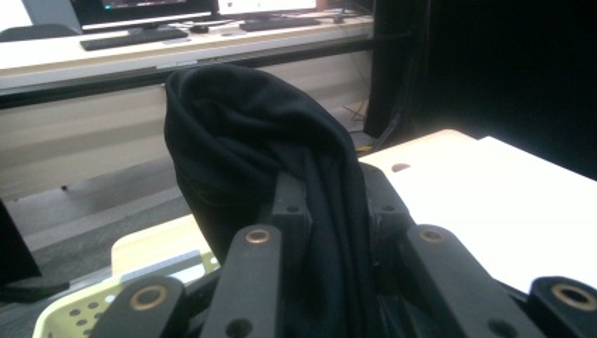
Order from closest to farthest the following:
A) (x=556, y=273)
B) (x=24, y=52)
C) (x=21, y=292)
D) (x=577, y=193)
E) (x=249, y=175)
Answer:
(x=249, y=175), (x=556, y=273), (x=577, y=193), (x=21, y=292), (x=24, y=52)

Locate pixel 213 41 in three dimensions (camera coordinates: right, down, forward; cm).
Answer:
(-35.7, -53.3, 127.1)

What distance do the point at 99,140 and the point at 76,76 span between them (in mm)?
278

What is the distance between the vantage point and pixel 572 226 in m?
0.468

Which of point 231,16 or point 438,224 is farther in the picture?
point 231,16

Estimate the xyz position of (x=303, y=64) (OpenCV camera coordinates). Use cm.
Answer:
(2.4, -55.8, 162.1)

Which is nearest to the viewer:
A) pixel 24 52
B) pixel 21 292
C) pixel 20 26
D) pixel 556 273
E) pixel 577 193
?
pixel 556 273

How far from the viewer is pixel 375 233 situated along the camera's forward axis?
8.0 centimetres

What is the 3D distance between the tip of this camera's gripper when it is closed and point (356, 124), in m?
2.027

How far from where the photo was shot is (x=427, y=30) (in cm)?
137.5

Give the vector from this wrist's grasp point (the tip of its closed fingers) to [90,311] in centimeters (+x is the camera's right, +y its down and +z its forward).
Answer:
(-21.2, 13.2, 18.2)

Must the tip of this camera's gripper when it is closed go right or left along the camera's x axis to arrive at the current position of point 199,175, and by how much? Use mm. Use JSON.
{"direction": "left", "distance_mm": 43}

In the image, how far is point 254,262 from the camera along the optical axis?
2.42 inches

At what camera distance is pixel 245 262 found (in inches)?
2.43

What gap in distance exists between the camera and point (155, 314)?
0.053 meters

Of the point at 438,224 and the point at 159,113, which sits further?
the point at 159,113

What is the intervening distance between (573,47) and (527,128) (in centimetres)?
27.4

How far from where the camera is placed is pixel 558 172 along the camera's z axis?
0.583 metres

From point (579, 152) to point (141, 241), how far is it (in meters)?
1.178

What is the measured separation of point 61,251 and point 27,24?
40.22 inches

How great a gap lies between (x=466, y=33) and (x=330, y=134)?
1.389 meters

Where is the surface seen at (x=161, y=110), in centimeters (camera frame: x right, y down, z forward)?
(-59.3, -25.3, 131.3)

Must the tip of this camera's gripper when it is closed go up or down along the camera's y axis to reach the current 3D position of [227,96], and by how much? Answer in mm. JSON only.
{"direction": "up", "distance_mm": 32}

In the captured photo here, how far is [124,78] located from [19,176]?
0.657 metres

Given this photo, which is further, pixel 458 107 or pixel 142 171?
pixel 142 171

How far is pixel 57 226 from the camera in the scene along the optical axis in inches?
53.76

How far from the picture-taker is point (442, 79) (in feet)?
4.520
